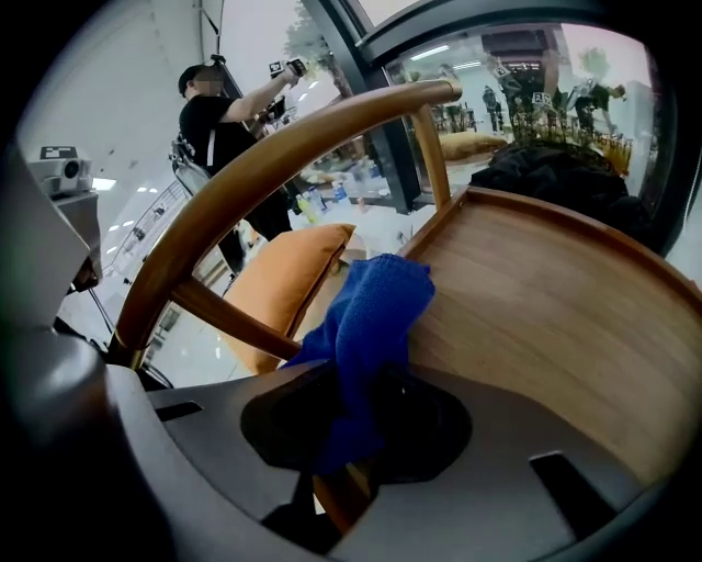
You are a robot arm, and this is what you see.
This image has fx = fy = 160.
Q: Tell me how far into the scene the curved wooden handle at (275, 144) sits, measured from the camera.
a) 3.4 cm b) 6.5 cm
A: b) 6.5 cm
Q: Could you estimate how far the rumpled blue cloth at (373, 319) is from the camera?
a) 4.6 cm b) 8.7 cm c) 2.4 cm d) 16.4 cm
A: b) 8.7 cm
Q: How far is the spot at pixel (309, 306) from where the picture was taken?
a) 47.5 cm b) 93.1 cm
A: a) 47.5 cm
